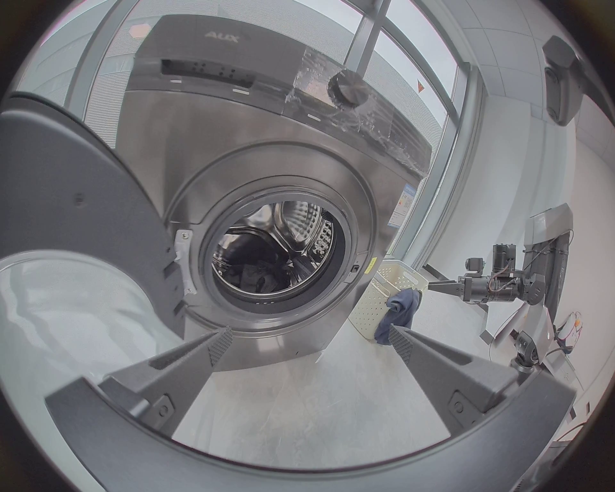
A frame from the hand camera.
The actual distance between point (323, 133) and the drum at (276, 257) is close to 509 mm.
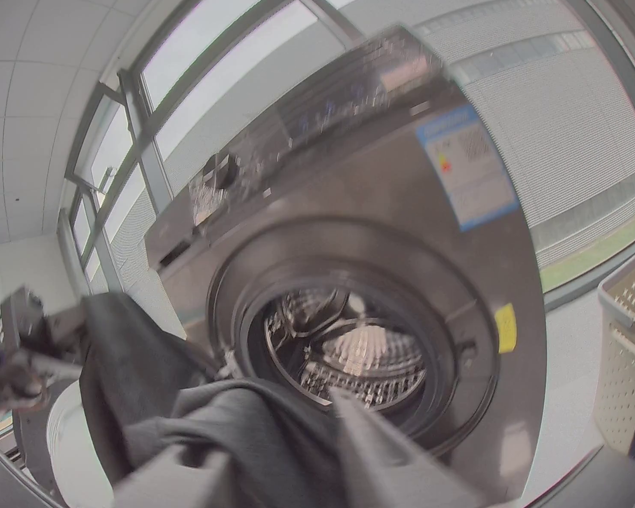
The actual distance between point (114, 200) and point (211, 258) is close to 2340 mm.
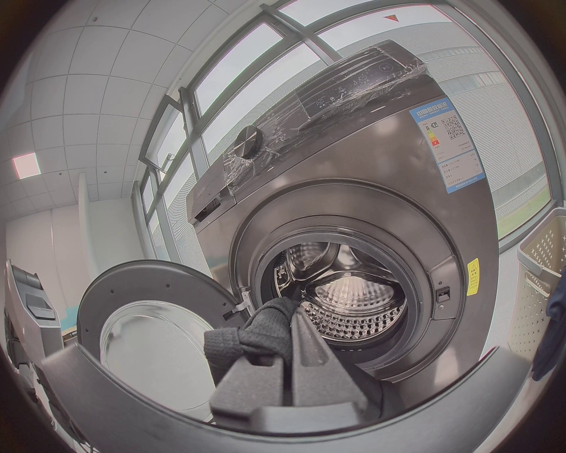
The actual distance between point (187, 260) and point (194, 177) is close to 1180 mm.
